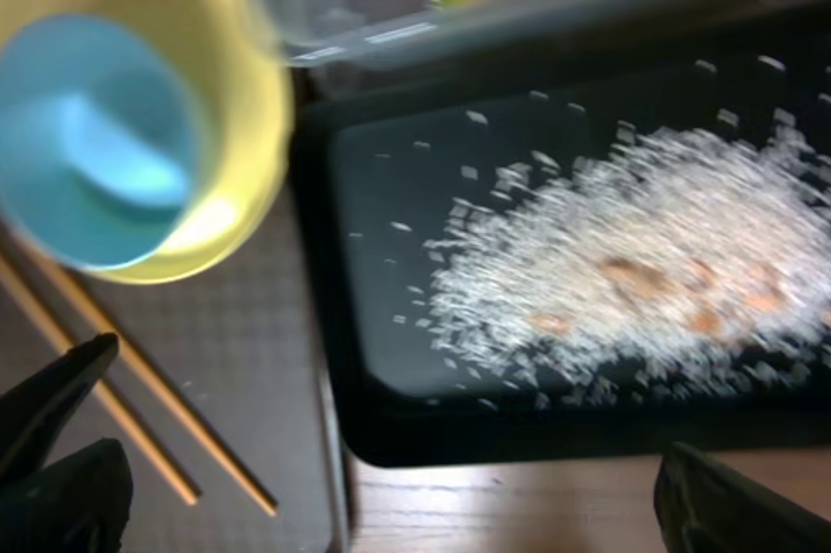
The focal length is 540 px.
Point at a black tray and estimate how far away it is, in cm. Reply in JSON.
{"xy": [417, 424], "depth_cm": 30.8}
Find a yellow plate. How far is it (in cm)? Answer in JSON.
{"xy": [196, 30], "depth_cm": 27.7}
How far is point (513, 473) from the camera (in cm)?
31.2
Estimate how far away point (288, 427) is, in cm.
32.7
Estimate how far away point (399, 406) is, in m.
0.311
